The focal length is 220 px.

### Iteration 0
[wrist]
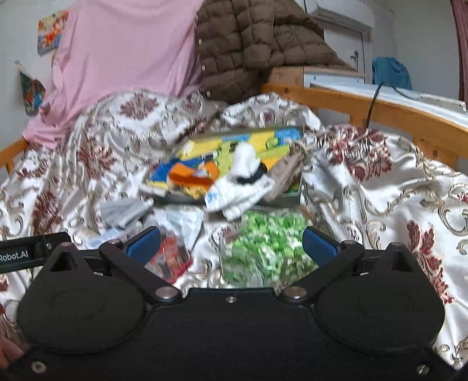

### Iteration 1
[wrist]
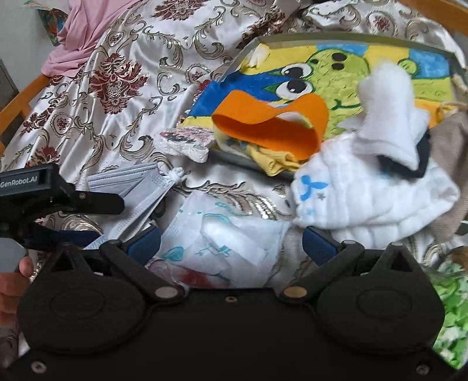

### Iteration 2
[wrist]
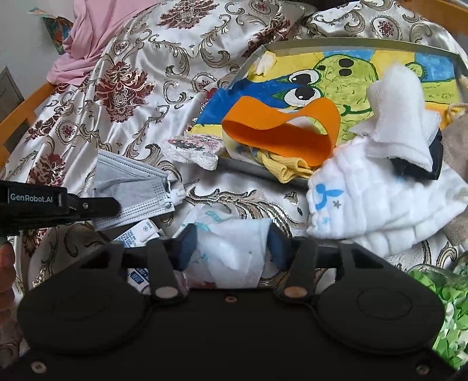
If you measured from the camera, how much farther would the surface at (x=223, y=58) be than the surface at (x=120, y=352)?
About 44.6 centimetres

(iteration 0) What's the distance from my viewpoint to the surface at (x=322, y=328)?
About 4.3 centimetres

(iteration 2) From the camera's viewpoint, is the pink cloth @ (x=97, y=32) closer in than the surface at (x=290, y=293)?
No

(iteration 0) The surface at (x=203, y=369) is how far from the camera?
About 3.3 centimetres

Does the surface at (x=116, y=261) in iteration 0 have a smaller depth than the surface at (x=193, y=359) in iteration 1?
No

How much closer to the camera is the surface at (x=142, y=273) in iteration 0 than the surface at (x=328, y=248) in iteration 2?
2.0 centimetres

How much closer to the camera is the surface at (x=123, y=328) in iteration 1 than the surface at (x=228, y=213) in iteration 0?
42.2 centimetres

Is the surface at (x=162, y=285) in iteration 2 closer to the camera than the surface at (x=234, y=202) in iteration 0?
Yes

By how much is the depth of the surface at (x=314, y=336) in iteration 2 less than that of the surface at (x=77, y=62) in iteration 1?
50.2 centimetres

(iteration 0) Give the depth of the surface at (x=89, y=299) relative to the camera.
About 4.6 centimetres

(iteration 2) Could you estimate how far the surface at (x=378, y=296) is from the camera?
About 4.8 centimetres

